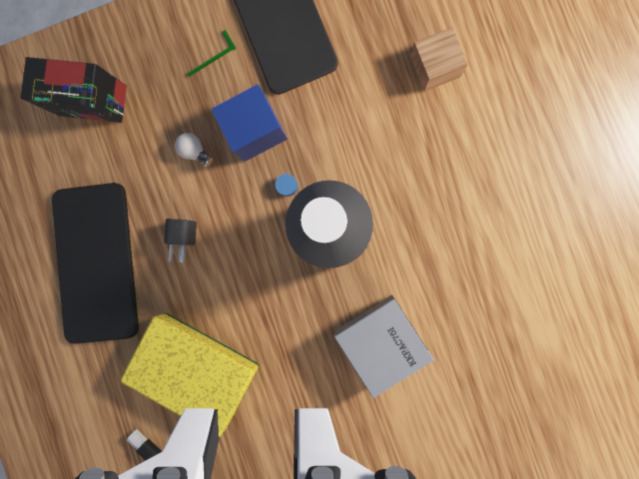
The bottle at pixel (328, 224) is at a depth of 36 cm.
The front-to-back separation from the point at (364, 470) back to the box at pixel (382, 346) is 37 cm.
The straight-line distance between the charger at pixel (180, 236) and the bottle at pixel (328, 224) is 21 cm.
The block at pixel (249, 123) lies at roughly 49 cm from the camera.
